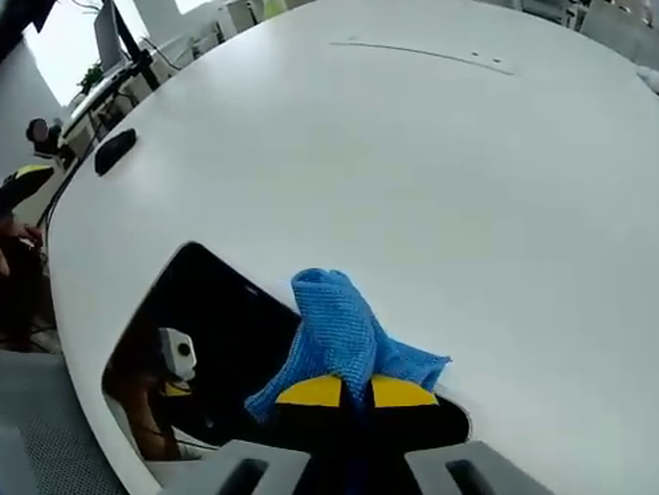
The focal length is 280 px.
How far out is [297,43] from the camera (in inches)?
16.82

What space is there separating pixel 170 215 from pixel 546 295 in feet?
0.997

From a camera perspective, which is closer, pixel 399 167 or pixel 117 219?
pixel 399 167

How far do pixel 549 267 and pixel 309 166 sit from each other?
19.3 centimetres

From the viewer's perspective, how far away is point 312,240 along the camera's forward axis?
0.181 meters

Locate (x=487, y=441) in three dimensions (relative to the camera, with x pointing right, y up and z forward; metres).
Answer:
(0.078, -0.097, 0.097)

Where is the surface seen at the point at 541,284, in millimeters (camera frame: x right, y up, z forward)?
(128, -22, 132)

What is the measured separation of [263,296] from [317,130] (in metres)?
0.163

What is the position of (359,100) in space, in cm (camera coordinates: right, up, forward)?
(3.1, 15.4, 26.1)

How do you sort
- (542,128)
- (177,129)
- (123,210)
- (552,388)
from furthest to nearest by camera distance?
(177,129) → (123,210) → (542,128) → (552,388)

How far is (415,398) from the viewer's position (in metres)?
0.077

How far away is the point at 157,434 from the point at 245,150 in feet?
0.831

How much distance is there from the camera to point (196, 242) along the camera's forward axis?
199mm

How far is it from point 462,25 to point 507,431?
646mm

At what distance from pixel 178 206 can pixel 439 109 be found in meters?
0.267

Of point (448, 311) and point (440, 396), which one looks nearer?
point (440, 396)

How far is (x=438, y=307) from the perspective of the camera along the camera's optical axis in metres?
0.142

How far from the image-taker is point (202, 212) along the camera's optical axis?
0.221m

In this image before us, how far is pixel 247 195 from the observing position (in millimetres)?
218

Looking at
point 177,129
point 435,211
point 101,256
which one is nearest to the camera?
point 435,211

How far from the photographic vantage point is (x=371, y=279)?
15.9 centimetres

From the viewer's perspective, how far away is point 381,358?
99mm
